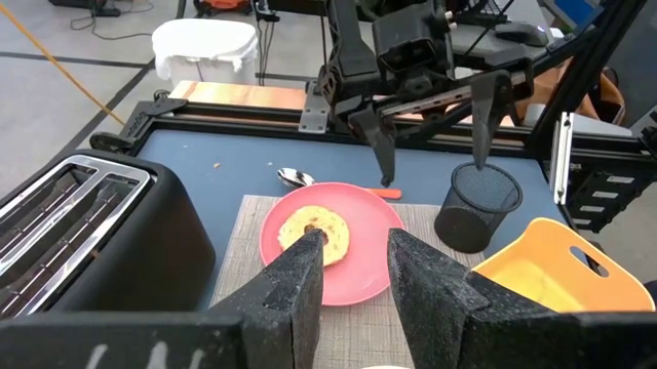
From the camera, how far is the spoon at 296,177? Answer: 0.542 meters
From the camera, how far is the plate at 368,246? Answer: 0.470 meters
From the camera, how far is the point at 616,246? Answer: 1.443 meters
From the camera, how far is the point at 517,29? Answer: 0.826 meters
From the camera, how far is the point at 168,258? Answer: 0.324 meters
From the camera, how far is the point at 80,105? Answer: 2.140 meters
